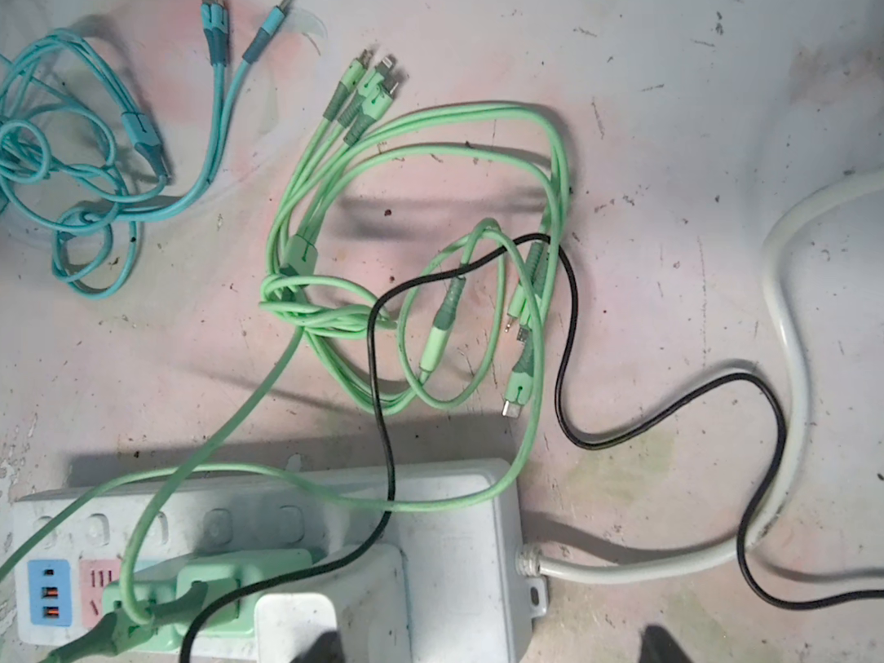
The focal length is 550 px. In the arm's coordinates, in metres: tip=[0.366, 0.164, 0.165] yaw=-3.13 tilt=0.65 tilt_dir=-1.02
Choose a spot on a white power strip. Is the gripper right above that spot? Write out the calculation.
White power strip: at (474, 603)
Where the gripper would land: (607, 497)
Error right in the picture ≈ -0.048 m
Error up in the picture ≈ -0.037 m
Picture right, in the arm's axes = (cos(yaw), sin(yaw)) = (cos(-3.13), sin(-3.13)) = (-1.000, -0.012)
Picture up, in the arm's axes = (-sin(yaw), cos(yaw)) = (0.012, -1.000)
Move = error right * picture right + error up * picture up = -0.048 * (-1.000, -0.012) + (-0.037) * (0.012, -1.000) = (0.048, 0.038) m
Target = tip + move = (0.366, 0.164) + (0.048, 0.038) = (0.414, 0.202) m
Length of the move = sqrt(0.048^2 + 0.038^2) = 0.061 m
Lined up (within 0.02 m)? 0.061 >= 0.02, so no
